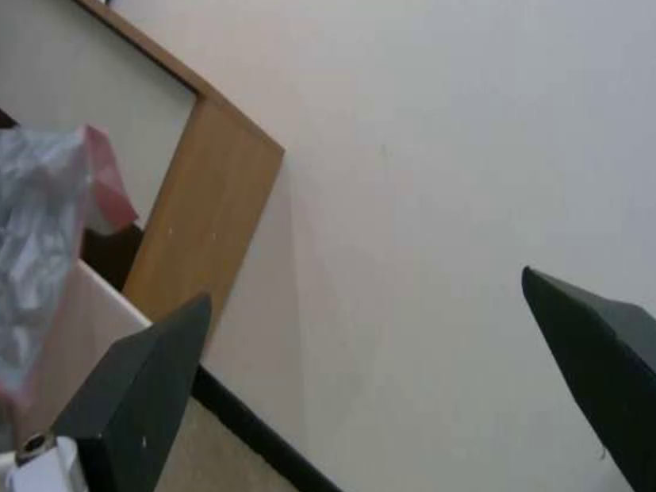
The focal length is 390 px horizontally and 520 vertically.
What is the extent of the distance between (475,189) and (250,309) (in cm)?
49.0

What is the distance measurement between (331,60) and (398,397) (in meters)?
0.524

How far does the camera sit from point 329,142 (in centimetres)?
78.8

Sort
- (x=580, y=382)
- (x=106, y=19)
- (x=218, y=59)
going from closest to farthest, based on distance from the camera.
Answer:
1. (x=580, y=382)
2. (x=106, y=19)
3. (x=218, y=59)

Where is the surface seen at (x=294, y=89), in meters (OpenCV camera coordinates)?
(-0.068, -0.241, 0.803)

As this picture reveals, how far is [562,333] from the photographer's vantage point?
0.104 m

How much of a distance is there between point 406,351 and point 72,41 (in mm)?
651

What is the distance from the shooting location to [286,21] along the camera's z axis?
806 millimetres

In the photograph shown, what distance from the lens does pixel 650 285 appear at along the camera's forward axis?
67.6 centimetres

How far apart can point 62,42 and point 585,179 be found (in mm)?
848

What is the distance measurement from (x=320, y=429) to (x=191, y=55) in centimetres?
65.6

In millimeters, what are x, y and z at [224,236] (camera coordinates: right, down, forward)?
(-182, -11, 686)

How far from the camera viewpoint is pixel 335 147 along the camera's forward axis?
78.6 centimetres

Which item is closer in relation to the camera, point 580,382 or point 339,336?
point 580,382

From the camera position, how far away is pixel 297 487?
79.8cm

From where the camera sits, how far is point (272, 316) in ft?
2.661

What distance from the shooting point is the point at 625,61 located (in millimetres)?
685

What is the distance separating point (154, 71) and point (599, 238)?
0.757 metres

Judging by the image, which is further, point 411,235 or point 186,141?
point 411,235

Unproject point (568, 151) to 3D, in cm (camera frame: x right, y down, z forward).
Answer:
(44.4, -13.1, 70.4)

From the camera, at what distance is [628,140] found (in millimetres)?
684

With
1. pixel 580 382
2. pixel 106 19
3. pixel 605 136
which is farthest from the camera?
pixel 605 136
